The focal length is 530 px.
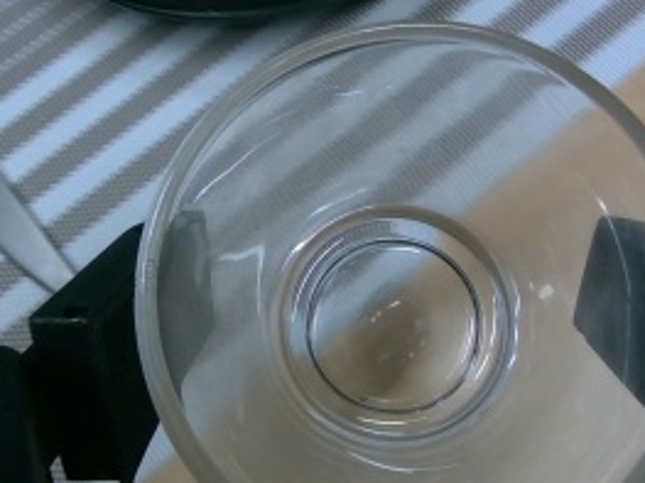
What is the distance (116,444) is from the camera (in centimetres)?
6.9

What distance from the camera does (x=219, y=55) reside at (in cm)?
20.6

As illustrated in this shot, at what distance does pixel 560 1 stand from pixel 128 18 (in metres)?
0.170

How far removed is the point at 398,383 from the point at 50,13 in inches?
8.01

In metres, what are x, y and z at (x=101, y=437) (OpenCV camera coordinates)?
(-0.028, 0.025, 0.069)

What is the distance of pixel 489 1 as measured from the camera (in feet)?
0.650

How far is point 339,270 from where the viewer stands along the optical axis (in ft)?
0.445

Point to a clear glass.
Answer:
(423,290)

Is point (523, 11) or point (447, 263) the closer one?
point (447, 263)

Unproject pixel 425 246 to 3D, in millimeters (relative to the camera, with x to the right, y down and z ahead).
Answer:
(26, 1, 132)

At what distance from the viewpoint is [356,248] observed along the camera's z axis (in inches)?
5.29

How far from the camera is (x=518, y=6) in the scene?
196 mm

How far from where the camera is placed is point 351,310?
0.447 feet

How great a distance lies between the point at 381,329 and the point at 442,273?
0.021 metres

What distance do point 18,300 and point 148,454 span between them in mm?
73

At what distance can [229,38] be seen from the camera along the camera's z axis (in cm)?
20.7

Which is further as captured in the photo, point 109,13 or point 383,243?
point 109,13

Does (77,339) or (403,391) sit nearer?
(77,339)
